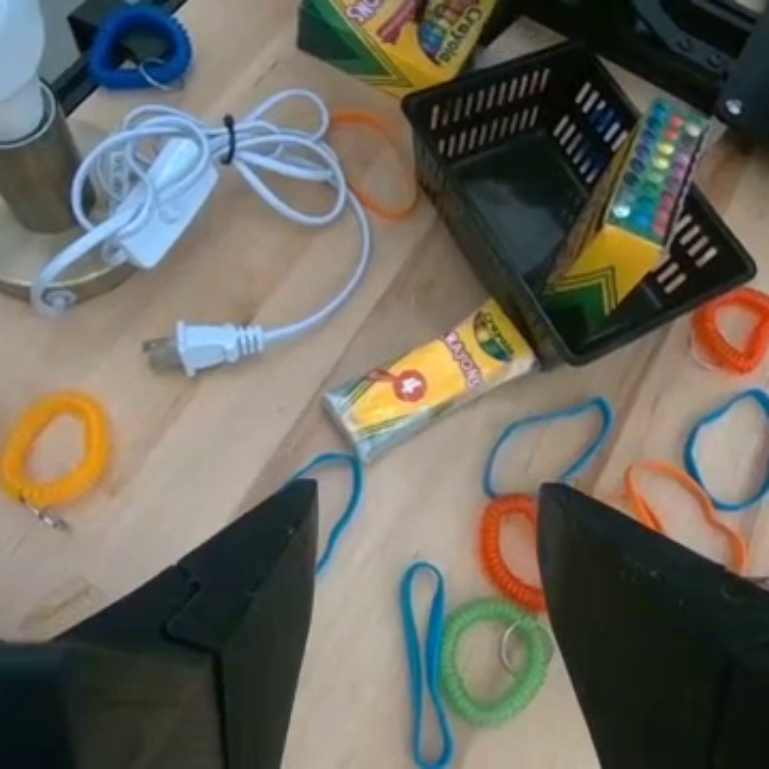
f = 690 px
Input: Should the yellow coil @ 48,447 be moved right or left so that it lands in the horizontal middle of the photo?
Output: Right.
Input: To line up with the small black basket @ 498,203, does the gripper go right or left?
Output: Right.
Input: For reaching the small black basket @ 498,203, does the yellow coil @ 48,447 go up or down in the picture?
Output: Up.
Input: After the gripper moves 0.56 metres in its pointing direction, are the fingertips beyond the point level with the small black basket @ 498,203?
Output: Yes.
